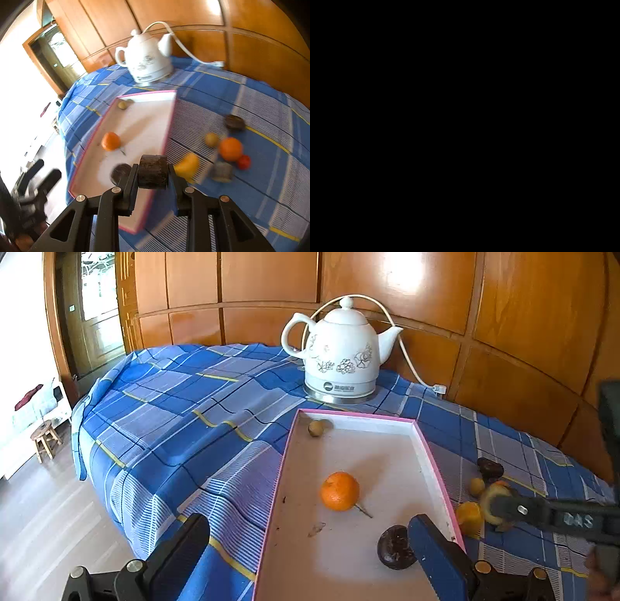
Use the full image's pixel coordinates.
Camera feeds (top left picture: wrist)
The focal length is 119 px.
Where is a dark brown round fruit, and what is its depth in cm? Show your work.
Position in the image: (153, 171)
Edges: (137, 171), (167, 172)
Apparent size = sqrt((167 - 137)^2 + (172 - 171)^2) = 30 px
Actual size ≈ 2.7 cm
Depth = focal length * actual size / apparent size = 119 * 2.7 / 30 = 10.7 cm
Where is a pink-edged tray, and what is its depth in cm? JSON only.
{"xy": [168, 124], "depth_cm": 21.8}
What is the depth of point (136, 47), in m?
0.29
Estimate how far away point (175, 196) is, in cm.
7.4
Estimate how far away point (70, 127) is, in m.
0.41
